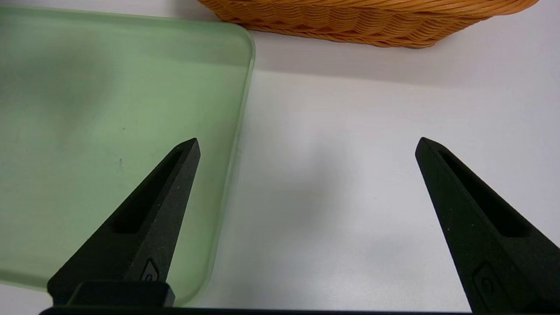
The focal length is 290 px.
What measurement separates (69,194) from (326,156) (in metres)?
0.238

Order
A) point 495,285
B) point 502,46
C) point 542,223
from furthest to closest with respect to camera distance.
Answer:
point 502,46
point 542,223
point 495,285

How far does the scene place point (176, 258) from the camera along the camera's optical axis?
23.8 cm

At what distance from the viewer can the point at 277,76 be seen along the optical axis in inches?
11.42

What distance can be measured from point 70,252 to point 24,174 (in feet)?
0.300

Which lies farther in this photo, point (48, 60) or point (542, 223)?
point (48, 60)

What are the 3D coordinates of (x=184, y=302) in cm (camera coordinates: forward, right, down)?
(22.6, -7.8, 11.3)

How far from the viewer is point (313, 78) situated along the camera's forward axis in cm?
28.7

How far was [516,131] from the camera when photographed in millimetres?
262

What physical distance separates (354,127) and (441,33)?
109 mm

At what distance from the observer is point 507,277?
7.1 centimetres

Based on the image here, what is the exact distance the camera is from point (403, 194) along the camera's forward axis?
0.248 meters

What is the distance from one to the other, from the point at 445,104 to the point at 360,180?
11.5 cm

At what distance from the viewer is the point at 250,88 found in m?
0.287

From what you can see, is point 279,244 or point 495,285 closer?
point 495,285

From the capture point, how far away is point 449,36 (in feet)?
0.977

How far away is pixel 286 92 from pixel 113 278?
245mm

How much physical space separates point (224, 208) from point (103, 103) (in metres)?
0.168

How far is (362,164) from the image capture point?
0.257 m

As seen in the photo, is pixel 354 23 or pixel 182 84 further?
pixel 182 84

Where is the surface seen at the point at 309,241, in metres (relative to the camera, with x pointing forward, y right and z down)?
(0.238, 0.023, 0.067)

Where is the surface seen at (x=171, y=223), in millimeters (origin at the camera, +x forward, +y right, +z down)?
(91, -35, 20)

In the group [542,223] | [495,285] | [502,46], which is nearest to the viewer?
[495,285]
